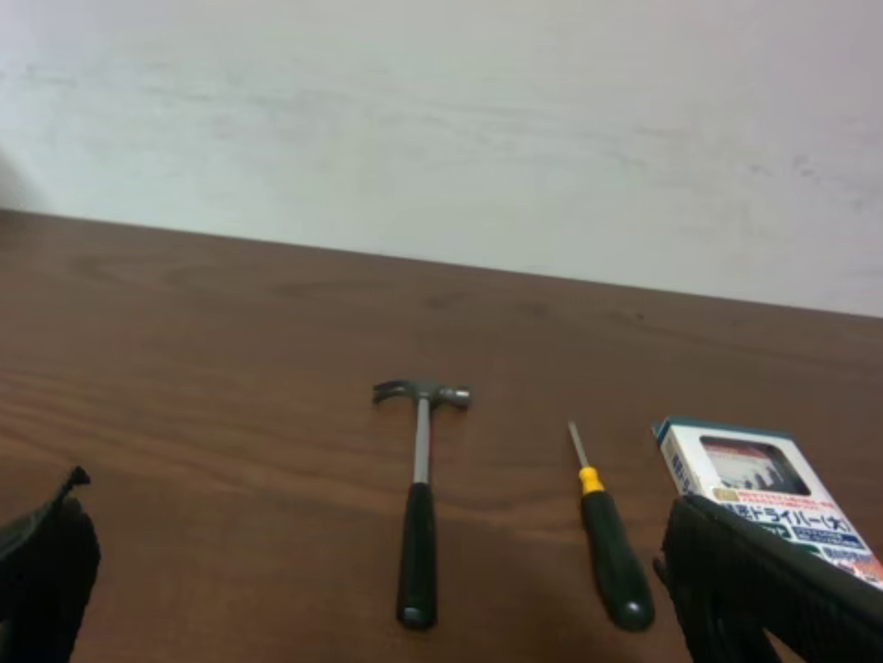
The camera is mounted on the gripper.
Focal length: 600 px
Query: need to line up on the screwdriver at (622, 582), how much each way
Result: 117 millimeters right and 155 millimeters down should do it.
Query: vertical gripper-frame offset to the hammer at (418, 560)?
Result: Shift 150 millimeters down to line up.
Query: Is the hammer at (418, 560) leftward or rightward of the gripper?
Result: My answer: right.
